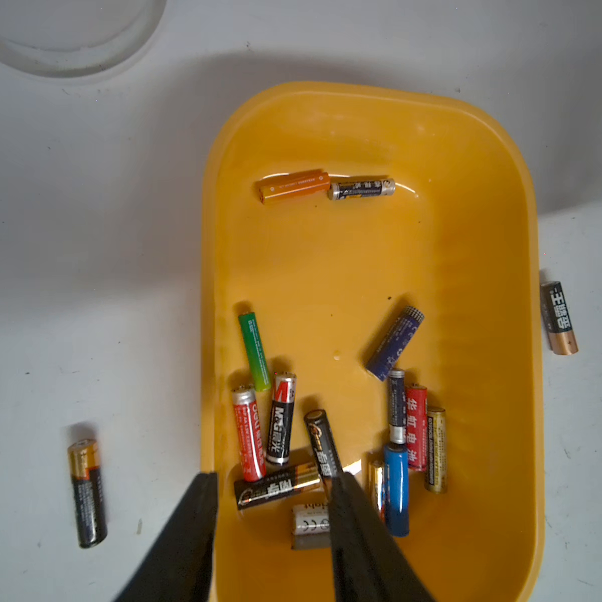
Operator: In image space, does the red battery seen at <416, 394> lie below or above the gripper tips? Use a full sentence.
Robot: The red battery seen at <416, 394> appears above the gripper tips in the image.
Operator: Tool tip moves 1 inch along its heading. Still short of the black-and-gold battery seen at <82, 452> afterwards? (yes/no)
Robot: yes
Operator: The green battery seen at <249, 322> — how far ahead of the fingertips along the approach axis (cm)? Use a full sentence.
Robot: Looking down the gripper's axis, the fingertips are behind the green battery seen at <249, 322> by 10.5 centimeters.
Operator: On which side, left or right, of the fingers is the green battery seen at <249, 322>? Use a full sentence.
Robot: From the hand's current position, the green battery seen at <249, 322> is to the left.
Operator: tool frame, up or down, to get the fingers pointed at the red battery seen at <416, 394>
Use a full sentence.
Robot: In the gripper's own frame, the vertical direction toward the red battery seen at <416, 394> is down.
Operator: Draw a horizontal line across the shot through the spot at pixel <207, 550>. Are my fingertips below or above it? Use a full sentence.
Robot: The fingertips appear above the spot at pixel <207, 550> in the shot.
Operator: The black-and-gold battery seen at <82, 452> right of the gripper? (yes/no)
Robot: no
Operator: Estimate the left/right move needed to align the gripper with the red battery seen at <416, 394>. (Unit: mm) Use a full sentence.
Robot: The off-center distance of the red battery seen at <416, 394> from the gripper centerline is 86 millimeters to the right.
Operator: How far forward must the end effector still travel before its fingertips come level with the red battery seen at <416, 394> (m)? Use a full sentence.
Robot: Depth-wise, along the approach, the red battery seen at <416, 394> lies in front of the fingers by 0.098 meters.
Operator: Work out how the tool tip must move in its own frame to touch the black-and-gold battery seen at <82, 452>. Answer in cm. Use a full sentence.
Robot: Measured from the fingertips in the gripper frame, the black-and-gold battery seen at <82, 452> lies 10.2 centimeters to the left, 6.1 centimeters down and 6.1 centimeters forward.
